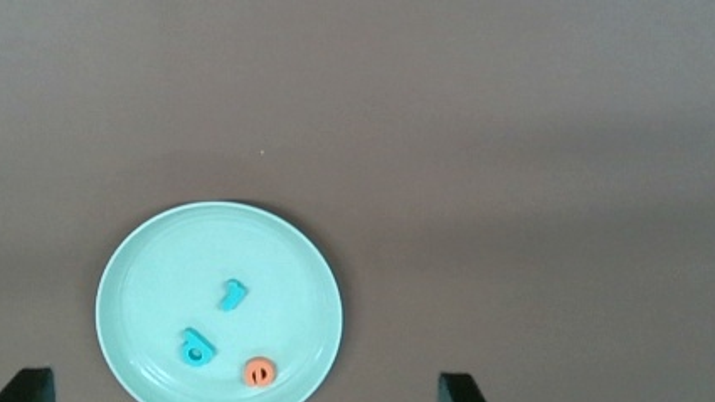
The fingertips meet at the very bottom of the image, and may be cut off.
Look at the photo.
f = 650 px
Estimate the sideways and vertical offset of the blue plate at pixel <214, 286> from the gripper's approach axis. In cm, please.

Left by 5.2 centimeters and down by 9.6 centimeters.

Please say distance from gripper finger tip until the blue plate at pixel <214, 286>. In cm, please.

38.4 centimeters.

